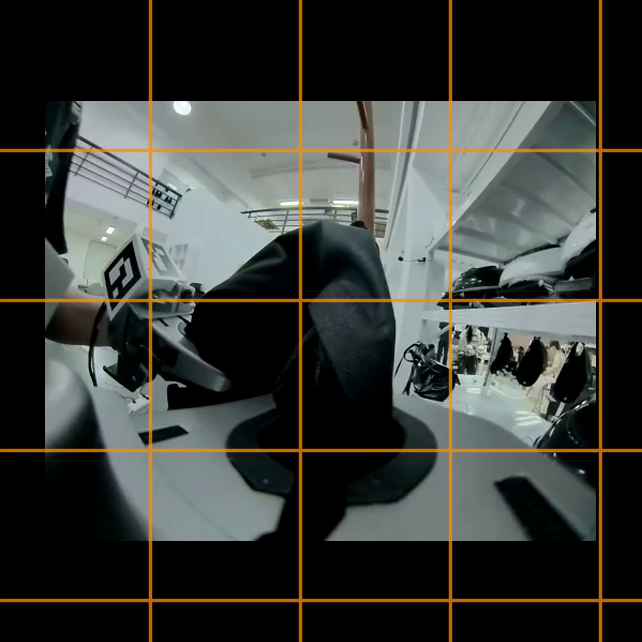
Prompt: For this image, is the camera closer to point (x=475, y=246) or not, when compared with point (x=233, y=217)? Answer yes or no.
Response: Yes.

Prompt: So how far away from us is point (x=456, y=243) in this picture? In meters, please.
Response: Approx. 0.648 m.

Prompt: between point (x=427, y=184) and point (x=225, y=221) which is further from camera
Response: Point (x=225, y=221).

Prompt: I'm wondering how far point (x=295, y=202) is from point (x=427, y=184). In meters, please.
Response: Approx. 6.056 m.

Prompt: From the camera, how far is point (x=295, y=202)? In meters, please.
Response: Approx. 5.390 m.

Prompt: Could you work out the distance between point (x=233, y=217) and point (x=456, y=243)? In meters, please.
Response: Approx. 3.244 m.

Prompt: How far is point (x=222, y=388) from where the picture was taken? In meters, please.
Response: Approx. 0.123 m.

